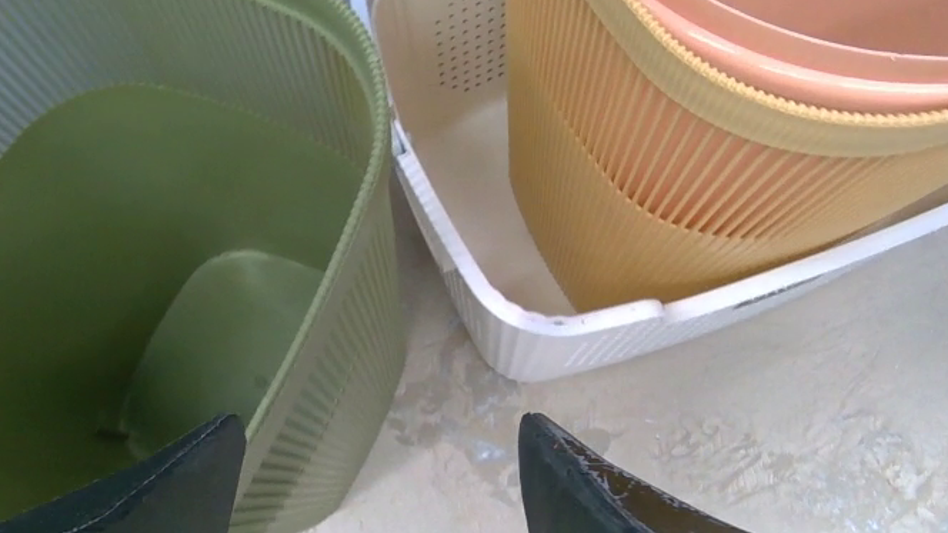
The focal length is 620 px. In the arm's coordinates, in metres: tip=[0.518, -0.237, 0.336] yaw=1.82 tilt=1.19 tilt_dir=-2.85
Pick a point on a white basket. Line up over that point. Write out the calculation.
White basket: pixel (437, 12)
Going straight down, the gripper lands at: (445, 504)
Error right in the picture ≈ 0.007 m
Error up in the picture ≈ 0.295 m
Picture right, in the arm's axes = (cos(yaw), sin(yaw)) = (cos(1.82), sin(1.82)) = (-0.247, 0.969)
Picture up, in the arm's axes = (-sin(yaw), cos(yaw)) = (-0.969, -0.247)
Move = error right · picture right + error up · picture up = 0.007 · (-0.247, 0.969) + 0.295 · (-0.969, -0.247) = (-0.288, -0.066) m
Goal = tip + move = (0.518, -0.237) + (-0.288, -0.066) = (0.230, -0.303) m
Distance to move = √((-0.288)² + (-0.066)²) = 0.295 m
Lined up before moving (within 0.02 m)? 0.295 ≥ 0.02, so no
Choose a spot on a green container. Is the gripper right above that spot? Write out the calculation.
Green container: pixel (100, 262)
Going straight down, the gripper lands at: (445, 504)
Error right in the picture ≈ -0.220 m
Error up in the picture ≈ 0.147 m
Picture right, in the arm's axes = (cos(yaw), sin(yaw)) = (cos(1.82), sin(1.82)) = (-0.247, 0.969)
Picture up, in the arm's axes = (-sin(yaw), cos(yaw)) = (-0.969, -0.247)
Move = error right · picture right + error up · picture up = -0.220 · (-0.247, 0.969) + 0.147 · (-0.969, -0.247) = (-0.088, -0.249) m
Goal = tip + move = (0.518, -0.237) + (-0.088, -0.249) = (0.430, -0.486) m
Distance to move = √((-0.088)² + (-0.249)²) = 0.264 m
Lined up (within 0.02 m)? 0.264 ≥ 0.02, so no
